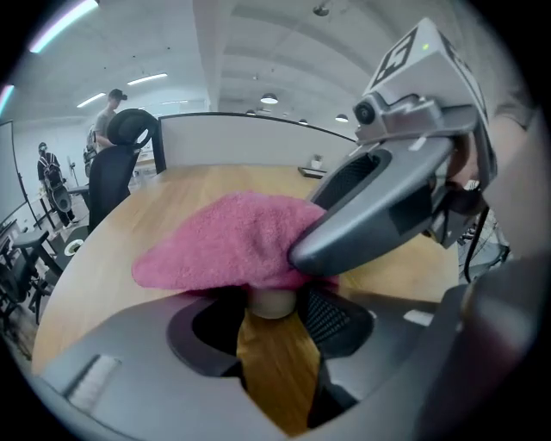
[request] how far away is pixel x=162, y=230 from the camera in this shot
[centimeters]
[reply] That's 16.0 cm.
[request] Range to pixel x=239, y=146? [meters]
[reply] Close to 0.590 m.
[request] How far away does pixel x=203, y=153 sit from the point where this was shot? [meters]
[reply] 0.546 m from the camera.
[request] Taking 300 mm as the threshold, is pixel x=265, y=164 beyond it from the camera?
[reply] yes
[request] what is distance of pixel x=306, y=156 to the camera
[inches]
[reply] It's about 29.0 in away.
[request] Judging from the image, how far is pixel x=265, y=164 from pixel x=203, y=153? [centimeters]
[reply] It comes to 32.0 cm.
